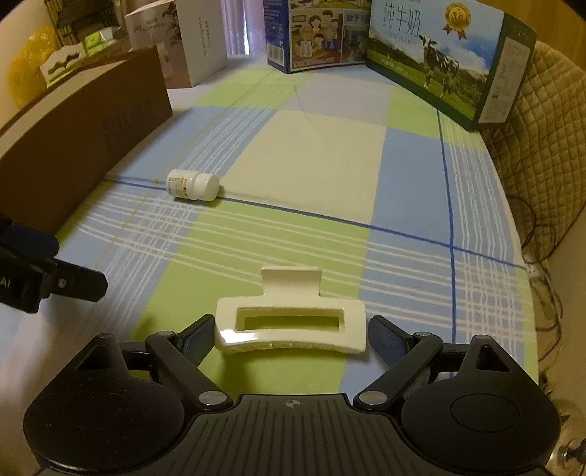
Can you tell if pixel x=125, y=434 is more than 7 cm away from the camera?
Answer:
no
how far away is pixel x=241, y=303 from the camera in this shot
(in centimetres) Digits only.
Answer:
13.9
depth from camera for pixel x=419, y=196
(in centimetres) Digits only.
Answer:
23.7
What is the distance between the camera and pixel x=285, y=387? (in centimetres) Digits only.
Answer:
15.1
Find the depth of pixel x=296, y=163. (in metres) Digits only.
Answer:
0.265
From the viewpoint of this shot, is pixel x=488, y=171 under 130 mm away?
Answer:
no
